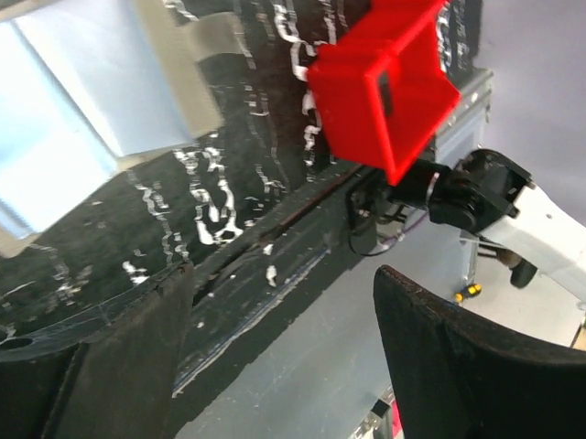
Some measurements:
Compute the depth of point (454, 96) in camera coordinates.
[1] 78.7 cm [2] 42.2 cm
[2] 42.2 cm
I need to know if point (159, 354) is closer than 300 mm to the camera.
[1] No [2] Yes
[2] Yes
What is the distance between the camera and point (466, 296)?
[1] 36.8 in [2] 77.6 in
[1] 36.8 in
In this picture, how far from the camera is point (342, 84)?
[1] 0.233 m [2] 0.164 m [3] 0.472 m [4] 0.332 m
[4] 0.332 m
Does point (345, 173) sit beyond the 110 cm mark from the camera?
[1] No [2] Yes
[1] No
